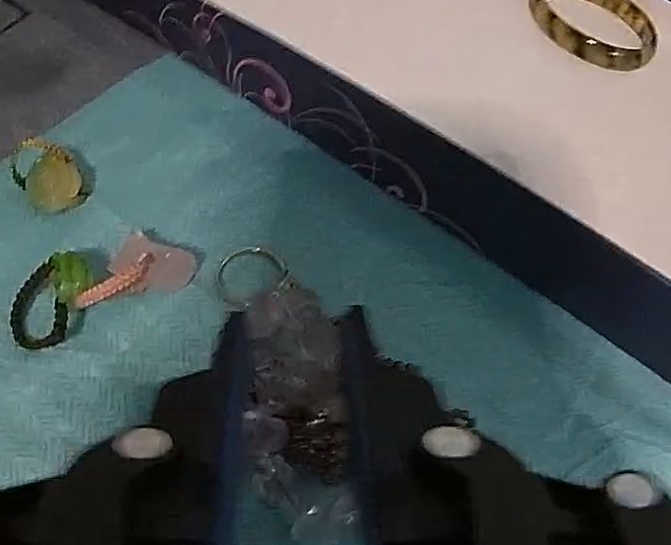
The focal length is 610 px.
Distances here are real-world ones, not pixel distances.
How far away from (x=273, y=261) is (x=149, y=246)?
3.3 cm

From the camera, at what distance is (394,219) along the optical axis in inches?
6.65

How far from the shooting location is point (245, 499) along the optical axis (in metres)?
0.124

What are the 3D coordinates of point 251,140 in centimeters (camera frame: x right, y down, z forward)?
(-2.6, -4.0, 18.0)

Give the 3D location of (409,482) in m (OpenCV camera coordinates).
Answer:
(0.010, 0.028, 0.078)

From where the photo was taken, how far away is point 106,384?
0.133 meters

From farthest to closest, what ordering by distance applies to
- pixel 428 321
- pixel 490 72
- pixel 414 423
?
pixel 490 72, pixel 428 321, pixel 414 423

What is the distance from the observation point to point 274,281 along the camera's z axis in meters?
0.154

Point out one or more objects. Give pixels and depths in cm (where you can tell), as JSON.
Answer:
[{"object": "dark blue tray", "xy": [386, 131], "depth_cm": 15.6}, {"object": "yellow-green ring", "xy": [52, 179]}, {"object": "pink ring", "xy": [130, 274]}, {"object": "yellow-brown bangle", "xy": [593, 22]}, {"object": "grey beaded keychain", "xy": [297, 387], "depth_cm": 12.8}]

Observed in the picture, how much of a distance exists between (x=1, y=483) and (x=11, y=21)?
0.588 feet

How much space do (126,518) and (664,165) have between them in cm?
20.6

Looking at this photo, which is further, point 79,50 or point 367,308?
point 79,50

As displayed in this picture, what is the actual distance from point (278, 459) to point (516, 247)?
3.16 inches

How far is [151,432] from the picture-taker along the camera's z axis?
0.081m

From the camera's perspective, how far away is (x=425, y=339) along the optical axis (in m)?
0.150

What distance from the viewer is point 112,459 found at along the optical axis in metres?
0.075

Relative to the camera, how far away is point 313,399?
0.417 feet

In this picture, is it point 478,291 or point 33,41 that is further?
point 33,41
